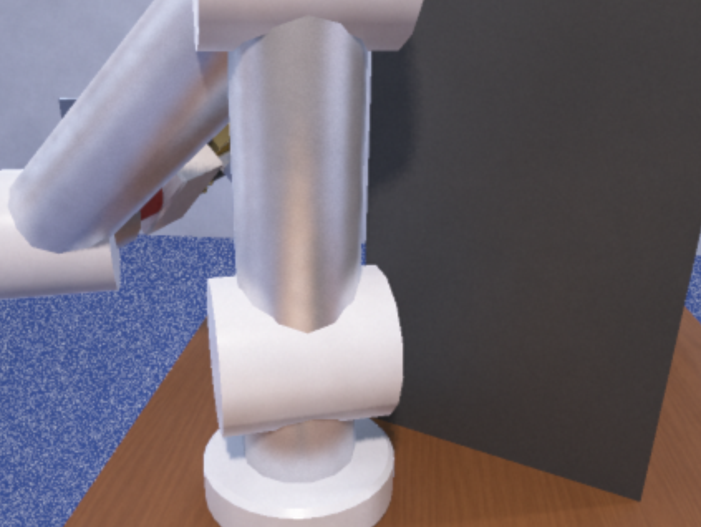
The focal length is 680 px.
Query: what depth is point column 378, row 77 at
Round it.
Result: 48 centimetres
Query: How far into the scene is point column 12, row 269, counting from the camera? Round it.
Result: 50 centimetres
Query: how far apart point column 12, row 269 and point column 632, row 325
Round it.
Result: 44 centimetres
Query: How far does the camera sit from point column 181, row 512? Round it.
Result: 46 centimetres
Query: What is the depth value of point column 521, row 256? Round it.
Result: 47 centimetres
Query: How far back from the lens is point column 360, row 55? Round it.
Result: 36 centimetres
